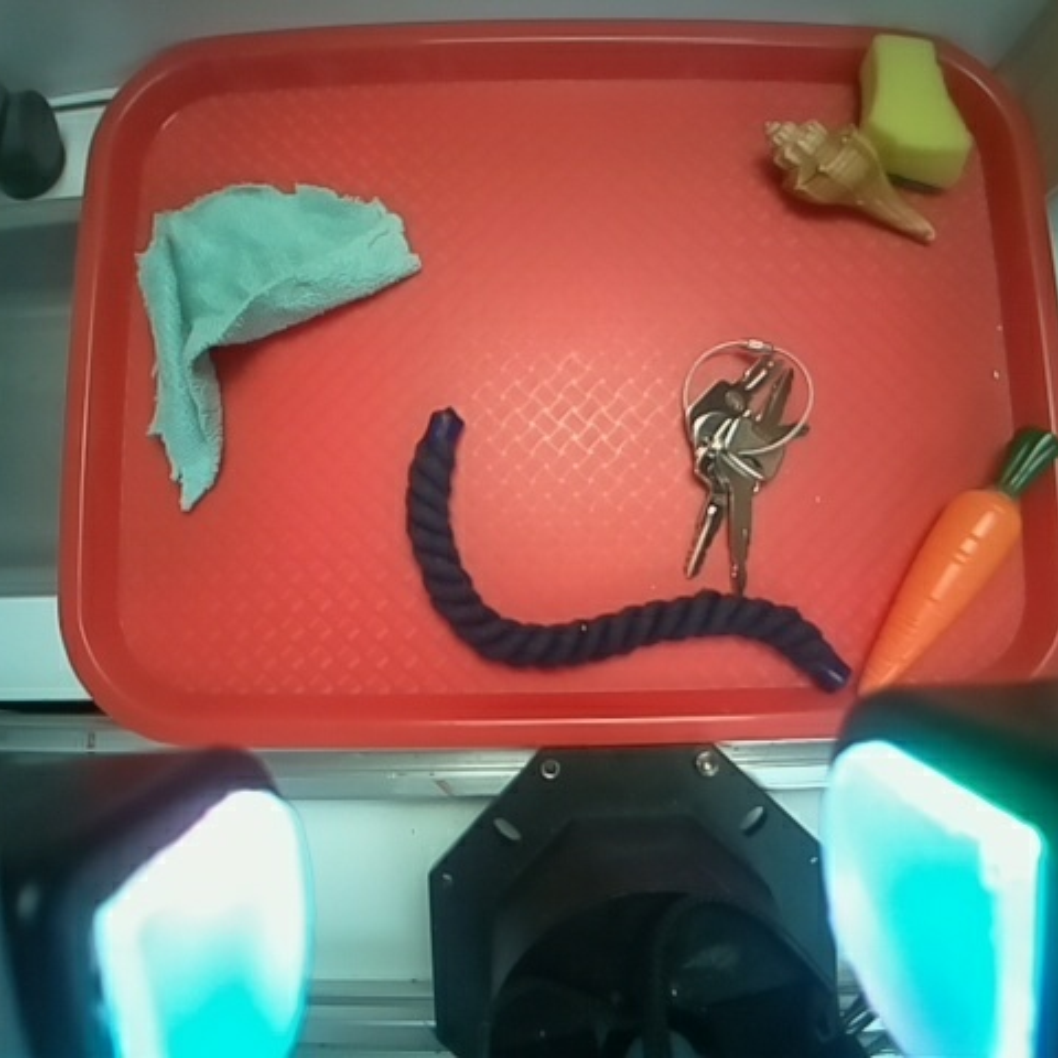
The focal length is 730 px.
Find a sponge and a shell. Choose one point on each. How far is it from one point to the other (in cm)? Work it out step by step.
Sponge: at (913, 106), depth ≈ 29.2 cm
Shell: at (843, 170), depth ≈ 29.2 cm
Gap in the image plane ≈ 4.4 cm
Depth gap = 29.2 − 29.2 = 0.0 cm
Distance = √(gap in the image plane² + depth gap²) = √(4.4² + 0.0²) = 4.4 cm
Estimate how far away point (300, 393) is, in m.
0.307
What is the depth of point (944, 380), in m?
0.310
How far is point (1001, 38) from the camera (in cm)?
30.8
